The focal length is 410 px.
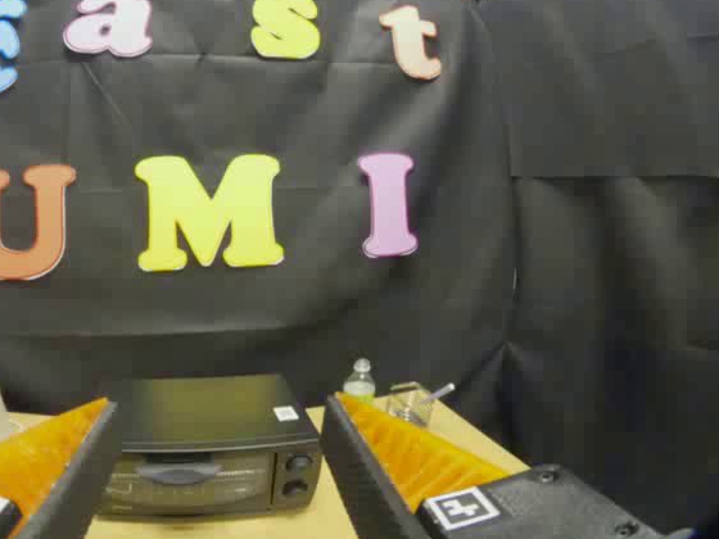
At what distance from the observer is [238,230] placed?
926 mm

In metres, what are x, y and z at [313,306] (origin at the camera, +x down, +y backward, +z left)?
(0.103, -1.018, 0.110)

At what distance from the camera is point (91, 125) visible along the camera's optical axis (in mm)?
736

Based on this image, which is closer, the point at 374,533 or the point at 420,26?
the point at 374,533

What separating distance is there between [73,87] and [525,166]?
1.27 metres

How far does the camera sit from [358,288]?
106.5 cm

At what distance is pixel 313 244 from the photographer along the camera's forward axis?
1005 millimetres

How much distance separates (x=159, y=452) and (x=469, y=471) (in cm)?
49.5

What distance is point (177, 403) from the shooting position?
59.9 centimetres

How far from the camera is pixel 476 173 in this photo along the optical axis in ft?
3.82

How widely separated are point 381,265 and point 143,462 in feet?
2.60

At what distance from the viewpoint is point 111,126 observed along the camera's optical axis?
758 millimetres

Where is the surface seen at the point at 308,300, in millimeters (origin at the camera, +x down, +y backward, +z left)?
(88, -1012, 122)

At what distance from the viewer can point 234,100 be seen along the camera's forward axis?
875mm

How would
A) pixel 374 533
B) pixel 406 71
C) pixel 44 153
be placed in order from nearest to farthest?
pixel 374 533 < pixel 44 153 < pixel 406 71

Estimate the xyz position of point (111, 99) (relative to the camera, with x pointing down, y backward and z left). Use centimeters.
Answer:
(-45.6, -74.6, 54.4)

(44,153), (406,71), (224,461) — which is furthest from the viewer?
(406,71)

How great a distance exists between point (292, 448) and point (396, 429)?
1.519 feet

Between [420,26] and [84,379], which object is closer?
[84,379]

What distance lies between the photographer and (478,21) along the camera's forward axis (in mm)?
1135

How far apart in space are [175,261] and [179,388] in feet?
1.17

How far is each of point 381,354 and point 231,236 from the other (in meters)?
0.55

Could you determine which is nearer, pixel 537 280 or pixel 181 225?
pixel 181 225
